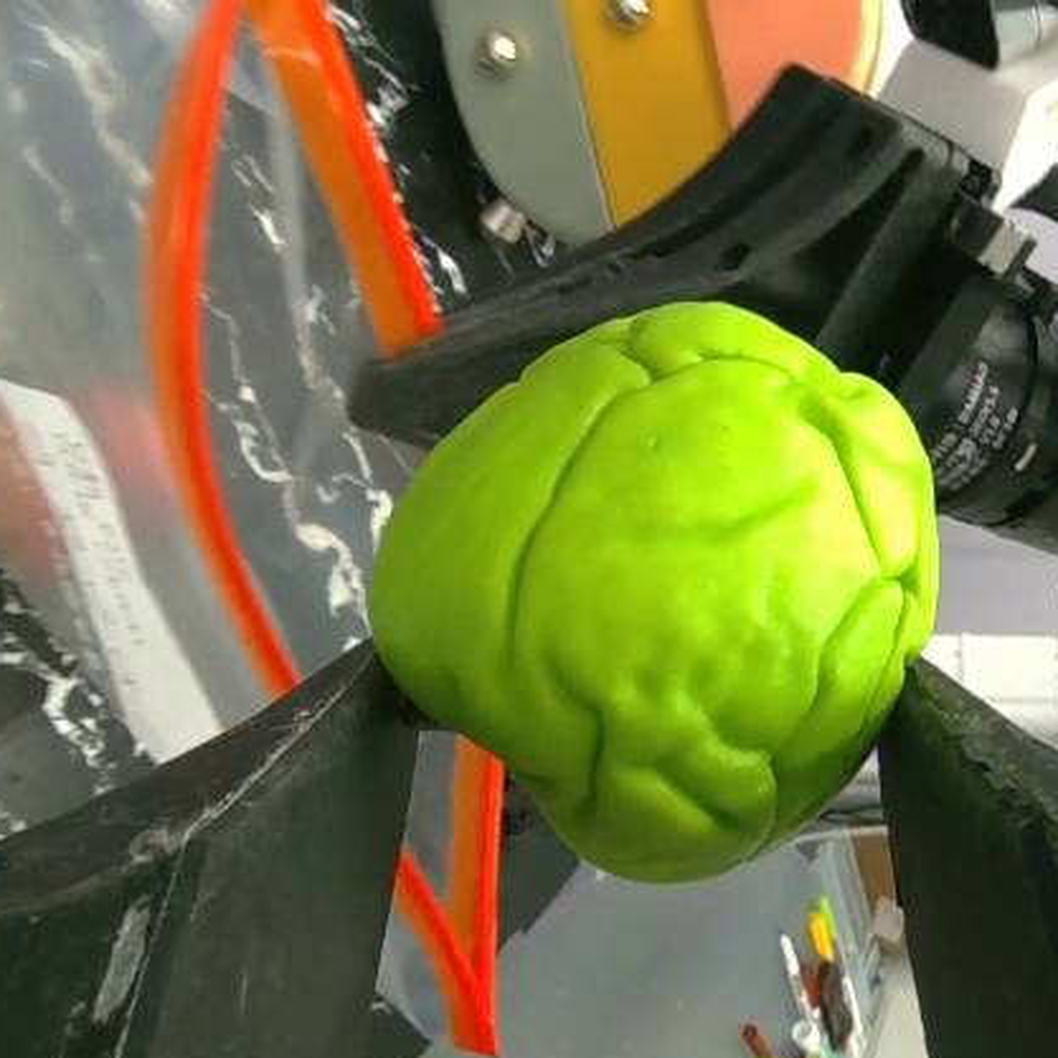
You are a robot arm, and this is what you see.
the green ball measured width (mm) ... 57
